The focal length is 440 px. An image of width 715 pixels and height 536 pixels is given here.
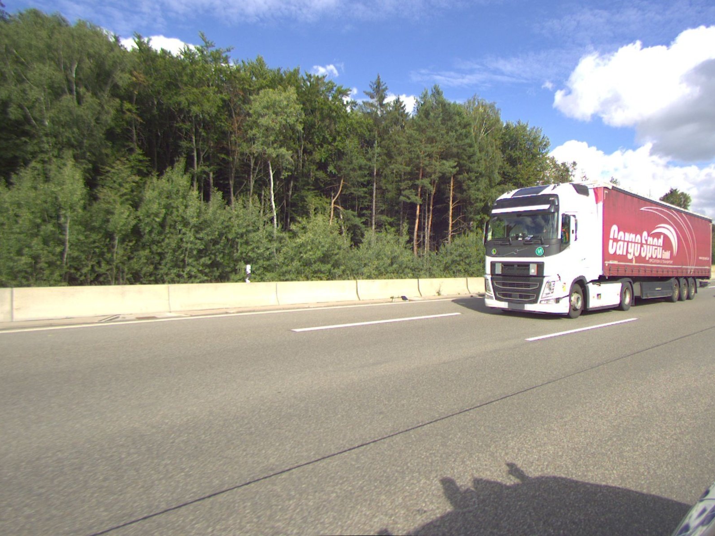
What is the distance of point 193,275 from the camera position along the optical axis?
1198 inches

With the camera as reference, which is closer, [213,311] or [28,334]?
[28,334]

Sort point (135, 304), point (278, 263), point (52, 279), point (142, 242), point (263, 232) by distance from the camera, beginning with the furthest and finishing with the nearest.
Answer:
point (278, 263) → point (263, 232) → point (142, 242) → point (52, 279) → point (135, 304)

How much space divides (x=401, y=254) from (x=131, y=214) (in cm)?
2289

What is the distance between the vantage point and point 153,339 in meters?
8.62

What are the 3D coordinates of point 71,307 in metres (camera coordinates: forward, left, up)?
(11.46, 7.22, -0.95)

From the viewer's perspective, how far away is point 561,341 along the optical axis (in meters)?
8.47

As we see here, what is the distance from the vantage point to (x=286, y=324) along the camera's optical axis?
10.8 metres

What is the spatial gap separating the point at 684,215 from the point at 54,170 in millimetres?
36617

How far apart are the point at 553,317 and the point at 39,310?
13.2 metres

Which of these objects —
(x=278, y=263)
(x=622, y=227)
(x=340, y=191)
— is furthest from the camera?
(x=340, y=191)

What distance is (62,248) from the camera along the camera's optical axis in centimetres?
2604

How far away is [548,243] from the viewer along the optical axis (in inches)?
478

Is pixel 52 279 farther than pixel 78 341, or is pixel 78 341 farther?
pixel 52 279

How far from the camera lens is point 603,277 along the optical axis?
15229 millimetres

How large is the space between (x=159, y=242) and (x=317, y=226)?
11906 mm

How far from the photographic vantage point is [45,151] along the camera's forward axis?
1224 inches

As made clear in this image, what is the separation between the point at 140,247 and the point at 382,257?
19734 millimetres

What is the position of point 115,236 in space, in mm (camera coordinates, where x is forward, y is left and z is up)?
(27663, 14825, 1851)

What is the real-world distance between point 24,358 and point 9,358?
0.21m

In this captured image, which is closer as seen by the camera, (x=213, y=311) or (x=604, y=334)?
(x=604, y=334)

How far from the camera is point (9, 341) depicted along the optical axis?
844 cm

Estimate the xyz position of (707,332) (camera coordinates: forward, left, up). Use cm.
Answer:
(958, -772, -137)
